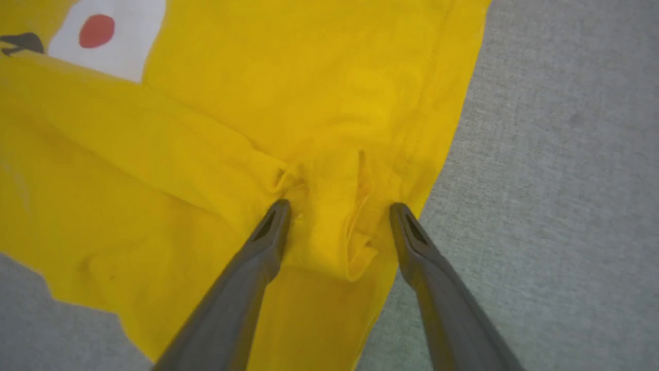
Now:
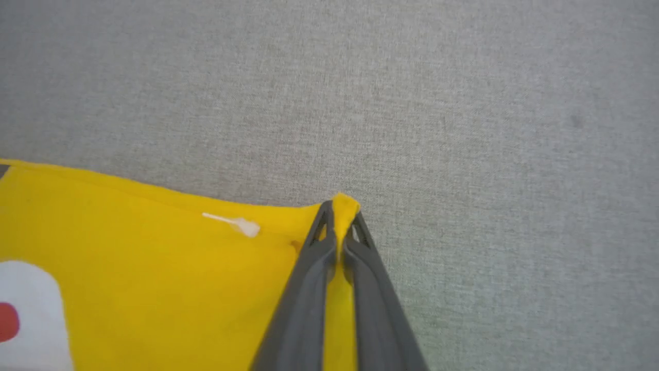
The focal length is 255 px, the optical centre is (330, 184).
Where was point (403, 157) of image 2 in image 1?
[532, 52]
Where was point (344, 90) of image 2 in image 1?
out of view
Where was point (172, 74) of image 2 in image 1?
out of view
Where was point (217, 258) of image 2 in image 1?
[306, 119]
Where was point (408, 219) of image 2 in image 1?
[528, 118]
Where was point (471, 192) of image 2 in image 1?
[604, 105]
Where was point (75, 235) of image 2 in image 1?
[153, 73]
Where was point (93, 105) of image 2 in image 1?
out of view
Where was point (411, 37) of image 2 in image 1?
out of view
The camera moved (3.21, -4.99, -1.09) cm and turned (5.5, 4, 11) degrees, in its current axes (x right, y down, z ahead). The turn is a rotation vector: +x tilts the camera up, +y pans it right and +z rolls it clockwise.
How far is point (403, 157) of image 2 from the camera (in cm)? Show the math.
In image 1: (532, 52)
Lens distortion: small
With the camera's turn undone = (532, 52) rotated by (-5.5, -4, -11) degrees = (473, 56)
Disparity in y = 56 − 157 = -101 px
Pixels from centre = 56 − 184 = -128 px
Depth = (focal length × move down − pixels from centre × move ahead) / disparity = (255 × (-4.99) − (-128) × (-1.09)) / (-101) = (-1272.45 − 139.52) / (-101) = -1411.97 / (-101) = 14.0 cm
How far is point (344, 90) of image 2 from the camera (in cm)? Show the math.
In image 1: out of view, so can't triangulate
Depth ≈ 14.7 cm
